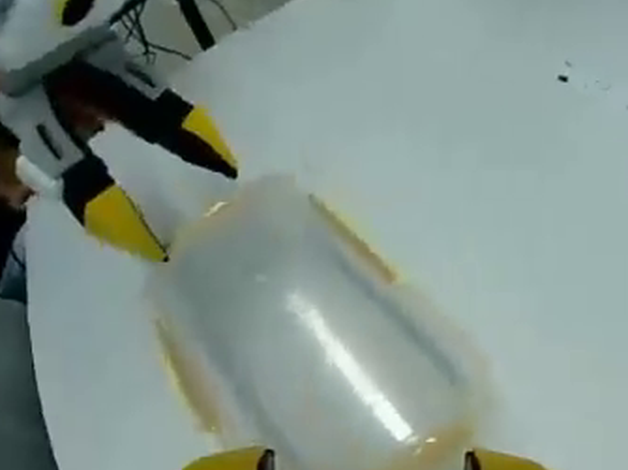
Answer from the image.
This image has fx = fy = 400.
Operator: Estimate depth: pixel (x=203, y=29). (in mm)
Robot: roughly 785 millimeters
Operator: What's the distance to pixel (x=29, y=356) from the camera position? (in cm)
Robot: roughly 35 centimeters
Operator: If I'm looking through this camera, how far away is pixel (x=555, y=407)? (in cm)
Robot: roughly 17 centimeters
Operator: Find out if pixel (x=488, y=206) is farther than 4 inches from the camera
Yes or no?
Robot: yes
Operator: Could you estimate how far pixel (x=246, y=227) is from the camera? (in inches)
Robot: roughly 13 inches
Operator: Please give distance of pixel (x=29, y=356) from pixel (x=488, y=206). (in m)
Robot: roughly 0.48 meters
